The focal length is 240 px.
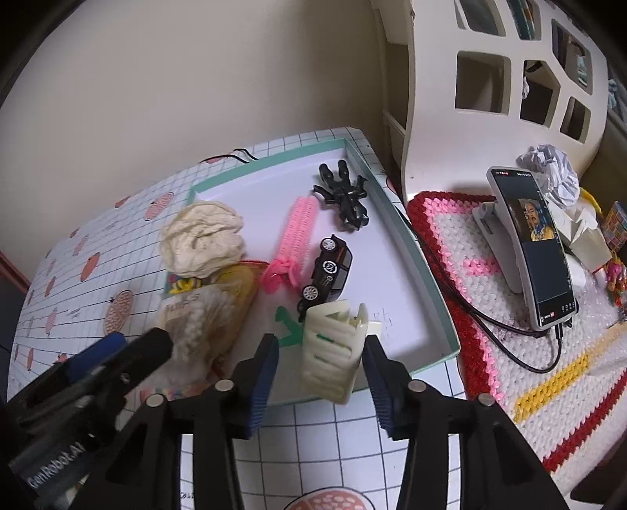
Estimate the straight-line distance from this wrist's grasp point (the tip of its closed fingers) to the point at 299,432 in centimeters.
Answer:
7.9

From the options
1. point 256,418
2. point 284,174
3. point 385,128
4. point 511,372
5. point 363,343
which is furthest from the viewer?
point 385,128

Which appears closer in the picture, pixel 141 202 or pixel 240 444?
pixel 240 444

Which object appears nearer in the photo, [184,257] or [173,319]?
[173,319]

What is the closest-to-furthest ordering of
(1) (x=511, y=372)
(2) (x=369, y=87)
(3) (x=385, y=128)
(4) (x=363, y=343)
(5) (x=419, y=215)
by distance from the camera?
(4) (x=363, y=343), (1) (x=511, y=372), (5) (x=419, y=215), (2) (x=369, y=87), (3) (x=385, y=128)

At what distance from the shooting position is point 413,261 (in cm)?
18.6

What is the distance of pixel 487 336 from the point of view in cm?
16.3

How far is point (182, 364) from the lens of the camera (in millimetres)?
135

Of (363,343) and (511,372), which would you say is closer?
(363,343)

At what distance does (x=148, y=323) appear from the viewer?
22.0 cm

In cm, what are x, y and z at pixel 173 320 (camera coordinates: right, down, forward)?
(-10.6, 3.2, 15.3)

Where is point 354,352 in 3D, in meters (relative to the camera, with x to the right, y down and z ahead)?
(0.017, 0.035, 0.109)

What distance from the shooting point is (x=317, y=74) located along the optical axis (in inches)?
13.71

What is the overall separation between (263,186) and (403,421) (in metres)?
0.305

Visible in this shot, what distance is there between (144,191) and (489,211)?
62.8 cm

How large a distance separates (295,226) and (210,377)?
148mm

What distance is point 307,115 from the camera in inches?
16.70

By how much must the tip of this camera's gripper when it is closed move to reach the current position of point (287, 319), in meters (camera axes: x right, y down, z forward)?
(-0.026, -0.002, 0.064)

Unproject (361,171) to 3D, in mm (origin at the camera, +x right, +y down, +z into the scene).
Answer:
(51, -123, 261)

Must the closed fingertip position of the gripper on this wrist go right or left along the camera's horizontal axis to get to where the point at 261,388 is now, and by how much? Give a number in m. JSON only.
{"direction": "left", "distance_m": 0.023}

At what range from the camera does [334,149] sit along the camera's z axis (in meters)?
0.298

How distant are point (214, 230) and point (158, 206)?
0.256 m

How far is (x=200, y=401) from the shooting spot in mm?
66

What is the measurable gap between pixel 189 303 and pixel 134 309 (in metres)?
0.159

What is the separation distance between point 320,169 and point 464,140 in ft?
0.562

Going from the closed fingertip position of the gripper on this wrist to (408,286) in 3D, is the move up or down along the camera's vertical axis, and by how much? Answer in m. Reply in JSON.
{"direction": "up", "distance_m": 0.029}

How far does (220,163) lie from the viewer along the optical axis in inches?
15.29
